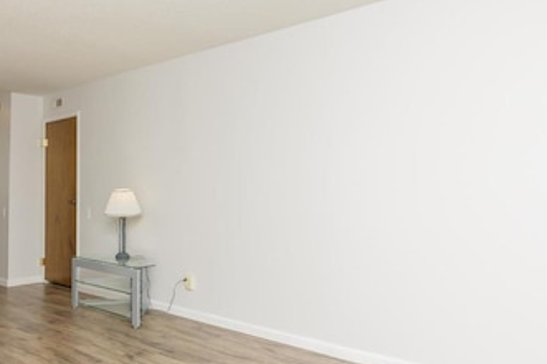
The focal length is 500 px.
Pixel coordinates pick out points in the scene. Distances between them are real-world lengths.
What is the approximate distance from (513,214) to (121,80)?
155 inches

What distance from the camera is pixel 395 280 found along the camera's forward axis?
3.45 m

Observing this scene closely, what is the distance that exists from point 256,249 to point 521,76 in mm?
2198

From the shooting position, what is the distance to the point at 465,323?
3207mm

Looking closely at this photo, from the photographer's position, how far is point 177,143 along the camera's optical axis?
4.74 m

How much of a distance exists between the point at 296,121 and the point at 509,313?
1913 mm

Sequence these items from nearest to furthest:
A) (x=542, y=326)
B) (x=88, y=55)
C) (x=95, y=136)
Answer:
(x=542, y=326), (x=88, y=55), (x=95, y=136)

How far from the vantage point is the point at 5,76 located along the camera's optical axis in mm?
5131

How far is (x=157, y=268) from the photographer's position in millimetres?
4908

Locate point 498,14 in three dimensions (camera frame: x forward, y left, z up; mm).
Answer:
(3158, -1280, 973)

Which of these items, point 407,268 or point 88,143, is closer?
point 407,268

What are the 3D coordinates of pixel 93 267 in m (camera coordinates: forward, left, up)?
(4.80, 1.83, -0.86)

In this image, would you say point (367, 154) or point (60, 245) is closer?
point (367, 154)

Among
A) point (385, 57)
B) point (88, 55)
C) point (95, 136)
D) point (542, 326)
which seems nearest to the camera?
point (542, 326)

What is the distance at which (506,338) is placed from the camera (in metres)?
3.08

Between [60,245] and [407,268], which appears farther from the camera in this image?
[60,245]

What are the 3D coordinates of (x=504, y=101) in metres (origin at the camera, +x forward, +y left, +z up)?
(3.13, -1.31, 0.46)

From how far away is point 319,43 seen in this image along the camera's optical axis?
3.85 m

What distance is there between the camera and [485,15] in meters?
3.20

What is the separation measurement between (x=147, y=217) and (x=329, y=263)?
2122 mm

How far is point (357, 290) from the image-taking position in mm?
3608

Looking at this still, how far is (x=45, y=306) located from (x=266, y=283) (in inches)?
97.4

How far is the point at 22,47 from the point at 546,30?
3.84m
